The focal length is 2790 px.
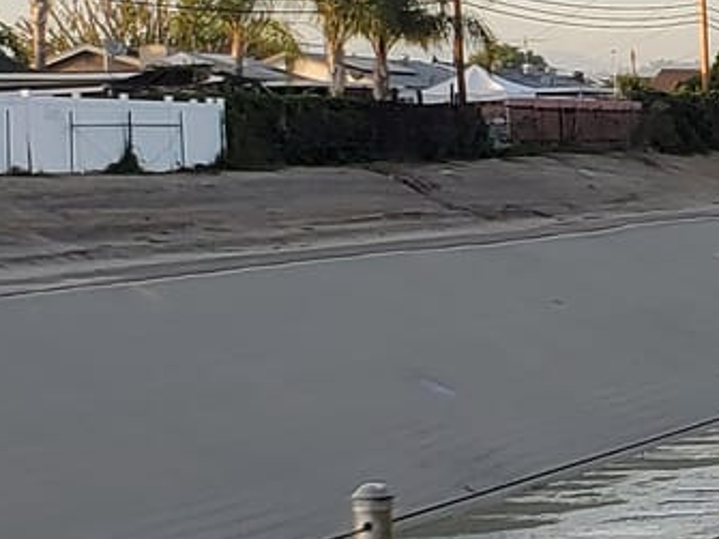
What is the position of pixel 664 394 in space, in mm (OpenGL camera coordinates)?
(3350, -1384, -31250)

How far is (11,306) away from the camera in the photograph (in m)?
27.0

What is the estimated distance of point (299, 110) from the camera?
2656 inches

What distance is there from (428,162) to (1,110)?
13.0 metres

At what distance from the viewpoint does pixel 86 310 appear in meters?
27.7

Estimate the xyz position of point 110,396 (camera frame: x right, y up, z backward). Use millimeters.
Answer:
(-2031, -1084, -24885)

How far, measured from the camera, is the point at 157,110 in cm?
6419

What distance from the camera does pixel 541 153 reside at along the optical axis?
75.6 metres

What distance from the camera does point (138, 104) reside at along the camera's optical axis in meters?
64.2

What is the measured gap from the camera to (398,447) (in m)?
25.3

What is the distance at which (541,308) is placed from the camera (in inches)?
1324

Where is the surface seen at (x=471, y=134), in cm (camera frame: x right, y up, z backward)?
(287, 344, -7250)

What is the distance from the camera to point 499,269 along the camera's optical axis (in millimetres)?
36165
